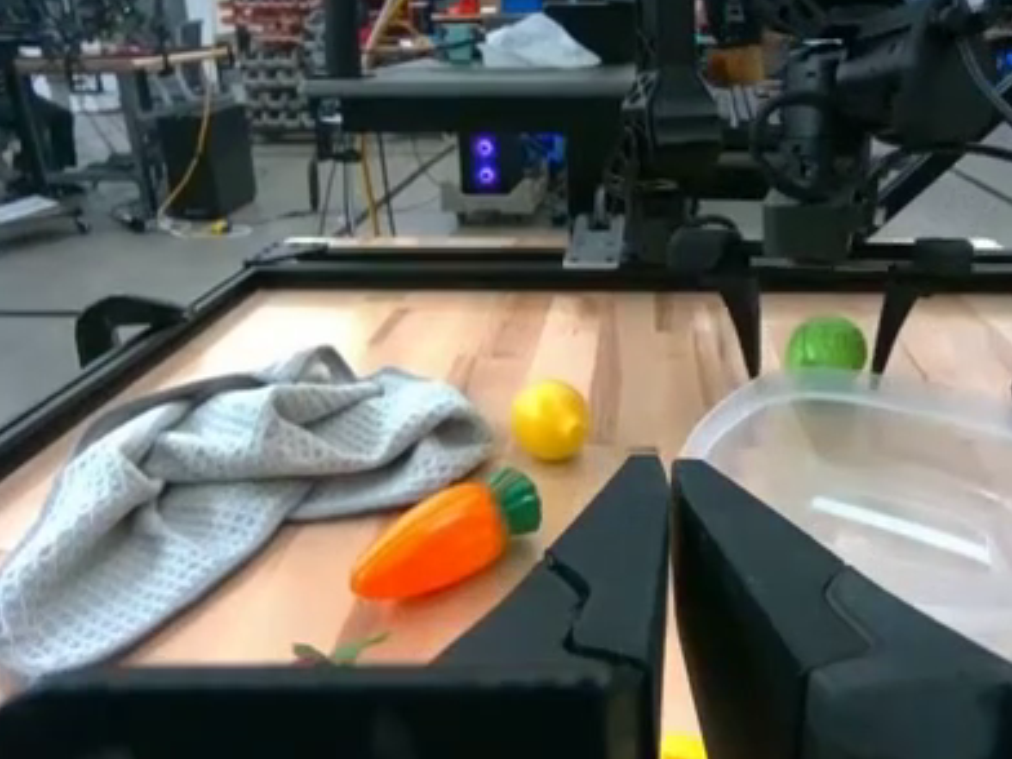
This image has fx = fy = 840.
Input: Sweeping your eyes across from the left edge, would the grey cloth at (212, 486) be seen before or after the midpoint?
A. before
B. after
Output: A.
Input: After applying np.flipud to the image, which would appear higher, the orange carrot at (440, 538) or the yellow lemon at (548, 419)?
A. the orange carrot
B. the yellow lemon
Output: A.
